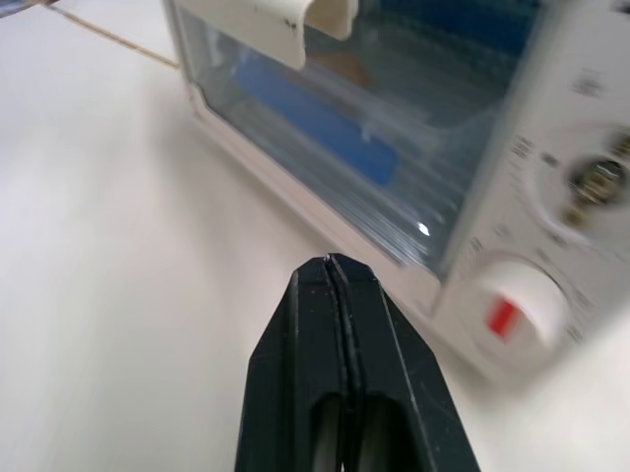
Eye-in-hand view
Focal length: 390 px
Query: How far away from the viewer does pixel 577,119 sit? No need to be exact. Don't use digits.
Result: ten centimetres
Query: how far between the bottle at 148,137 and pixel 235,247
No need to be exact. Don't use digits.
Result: not visible
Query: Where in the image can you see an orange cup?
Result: not in the image
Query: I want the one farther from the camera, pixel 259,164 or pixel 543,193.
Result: pixel 259,164
